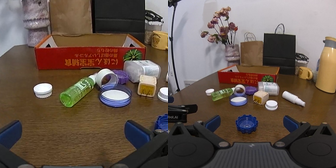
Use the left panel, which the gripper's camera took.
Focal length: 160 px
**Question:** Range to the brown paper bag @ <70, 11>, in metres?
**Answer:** 0.737 metres

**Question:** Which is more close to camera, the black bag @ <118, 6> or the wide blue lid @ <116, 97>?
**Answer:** the wide blue lid

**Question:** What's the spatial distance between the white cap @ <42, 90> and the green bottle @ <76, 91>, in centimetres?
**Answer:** 7.9 centimetres

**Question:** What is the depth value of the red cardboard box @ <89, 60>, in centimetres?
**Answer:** 46.0 centimetres

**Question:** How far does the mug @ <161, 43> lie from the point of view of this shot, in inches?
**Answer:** 26.4 inches

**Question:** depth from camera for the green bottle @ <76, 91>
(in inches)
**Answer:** 12.1 inches

